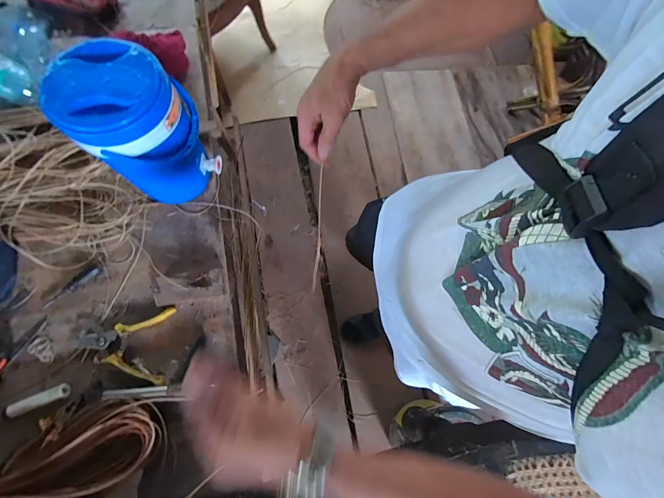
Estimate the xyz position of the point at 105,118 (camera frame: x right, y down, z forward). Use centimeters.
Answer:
(-32.2, -18.5, 43.8)

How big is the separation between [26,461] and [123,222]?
0.43 metres

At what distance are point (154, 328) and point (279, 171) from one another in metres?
0.95

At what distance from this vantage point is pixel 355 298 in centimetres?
134.8

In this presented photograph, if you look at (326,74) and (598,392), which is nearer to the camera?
(598,392)

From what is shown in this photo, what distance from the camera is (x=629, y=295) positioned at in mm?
165

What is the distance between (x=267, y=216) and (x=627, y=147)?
128.7cm

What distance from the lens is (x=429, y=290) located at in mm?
327

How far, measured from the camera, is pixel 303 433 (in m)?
0.29

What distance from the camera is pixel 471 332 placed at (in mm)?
288

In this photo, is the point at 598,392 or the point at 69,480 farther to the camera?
the point at 69,480

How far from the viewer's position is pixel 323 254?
136.6cm

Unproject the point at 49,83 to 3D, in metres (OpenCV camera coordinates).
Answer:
(-0.398, -0.232, 0.434)

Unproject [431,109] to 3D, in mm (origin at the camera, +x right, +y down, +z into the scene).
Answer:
(482, -676, 1497)

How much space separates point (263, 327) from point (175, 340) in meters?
0.66

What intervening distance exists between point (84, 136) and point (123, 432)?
0.46m

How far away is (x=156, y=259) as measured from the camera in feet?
2.08

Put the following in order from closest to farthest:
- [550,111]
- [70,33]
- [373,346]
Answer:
[70,33]
[550,111]
[373,346]

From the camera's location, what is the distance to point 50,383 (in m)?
0.55

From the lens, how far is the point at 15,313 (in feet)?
1.95

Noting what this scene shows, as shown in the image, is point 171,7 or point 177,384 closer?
point 177,384

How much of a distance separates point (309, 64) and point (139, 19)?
954mm

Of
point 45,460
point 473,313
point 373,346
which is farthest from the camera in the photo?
point 373,346
